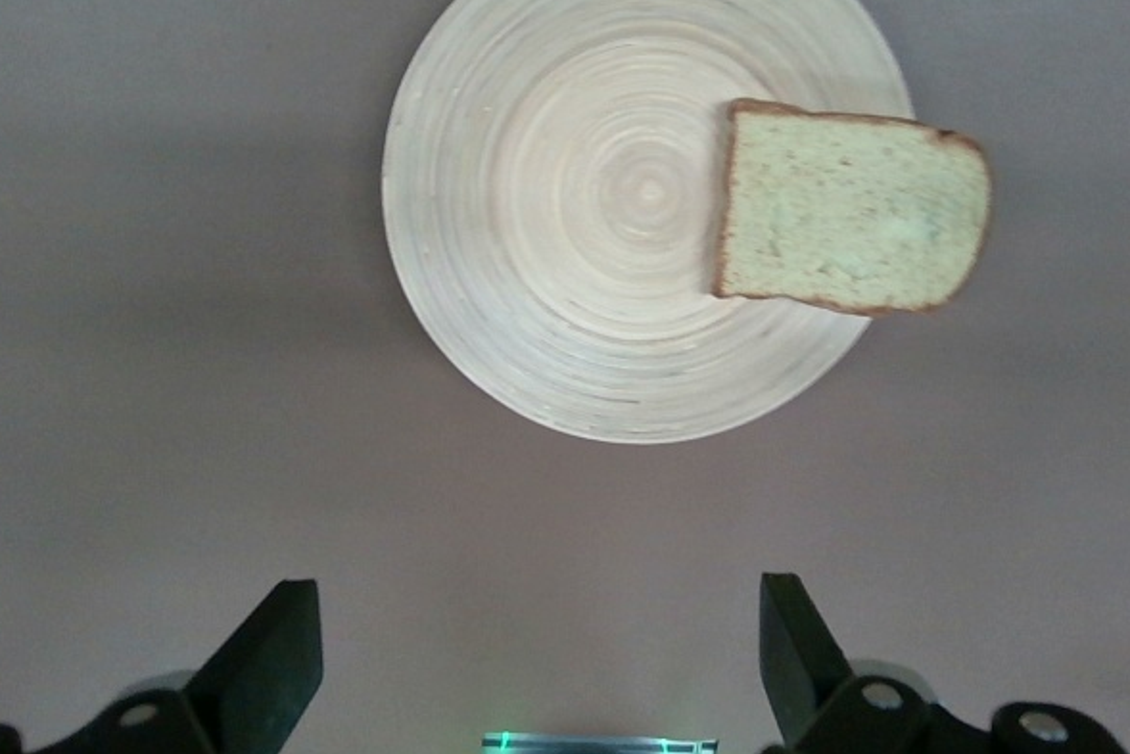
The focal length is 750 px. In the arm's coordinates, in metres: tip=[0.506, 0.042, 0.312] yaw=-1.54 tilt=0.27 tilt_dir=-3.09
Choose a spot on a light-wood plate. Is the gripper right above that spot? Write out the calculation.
Light-wood plate: at (568, 225)
Going straight down, the gripper lands at: (569, 230)
Gap right in the picture ≈ -0.001 m
Gap up in the picture ≈ 0.003 m
Picture right, in the arm's axes = (cos(yaw), sin(yaw)) = (cos(-1.54), sin(-1.54)) = (0.031, -1.000)
Picture up, in the arm's axes = (-sin(yaw), cos(yaw)) = (1.000, 0.031)
Move = gap right · picture right + gap up · picture up = -0.001 · (0.031, -1.000) + 0.003 · (1.000, 0.031) = (0.003, 0.001) m
Target = tip + move = (0.506, 0.042) + (0.003, 0.001) = (0.509, 0.043) m
Length of the move = √(0.003² + 0.001²) = 0.003 m
Lined up (within 0.02 m)? 0.003 < 0.02, so yes
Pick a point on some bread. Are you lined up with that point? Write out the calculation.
Bread: at (848, 210)
Going straight down, the gripper lands at: (569, 230)
Gap right in the picture ≈ 0.158 m
Gap up in the picture ≈ 0.018 m
Picture right, in the arm's axes = (cos(yaw), sin(yaw)) = (cos(-1.54), sin(-1.54)) = (0.031, -1.000)
Picture up, in the arm's axes = (-sin(yaw), cos(yaw)) = (1.000, 0.031)
Move = gap right · picture right + gap up · picture up = 0.158 · (0.031, -1.000) + 0.018 · (1.000, 0.031) = (0.023, -0.157) m
Target = tip + move = (0.506, 0.042) + (0.023, -0.157) = (0.529, -0.115) m
Length of the move = √(0.023² + (-0.157)²) = 0.159 m
Lined up (within 0.02 m)? 0.159 ≥ 0.02, so no
